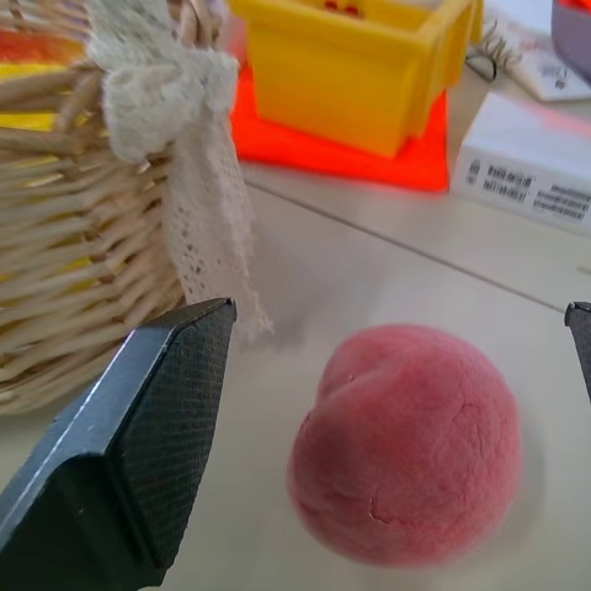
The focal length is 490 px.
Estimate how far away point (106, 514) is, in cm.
5.9
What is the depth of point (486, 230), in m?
0.28
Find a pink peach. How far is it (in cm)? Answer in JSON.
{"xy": [406, 442], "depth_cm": 12.0}
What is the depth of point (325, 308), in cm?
22.5
